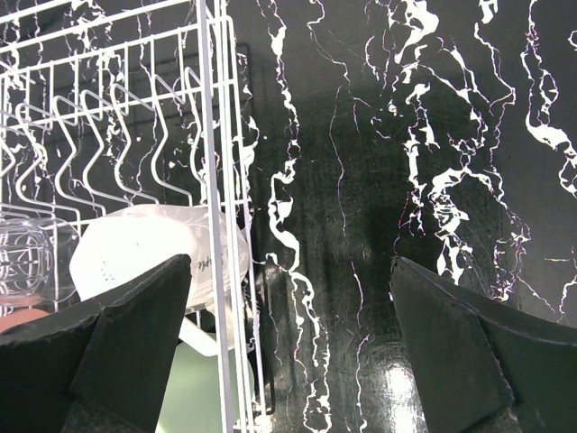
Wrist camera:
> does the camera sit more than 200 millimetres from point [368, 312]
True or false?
True
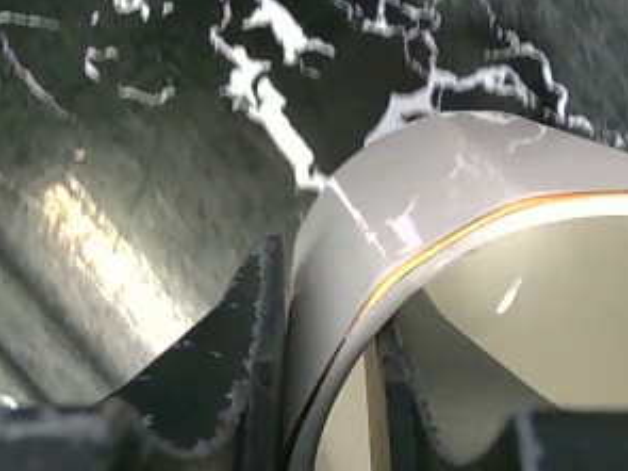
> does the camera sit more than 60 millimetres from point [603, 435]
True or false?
False
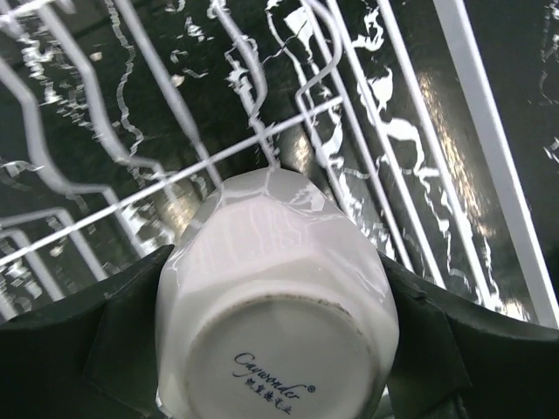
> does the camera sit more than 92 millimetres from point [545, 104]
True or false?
True
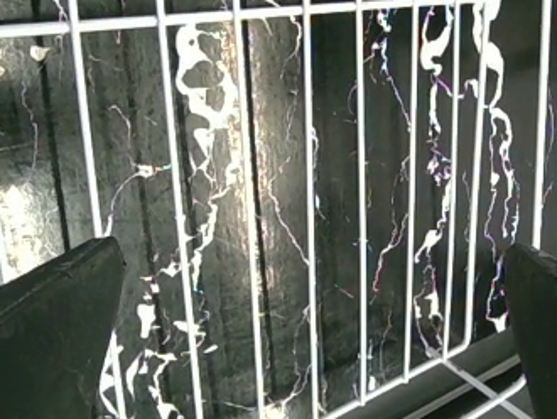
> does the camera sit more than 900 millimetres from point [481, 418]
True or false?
False
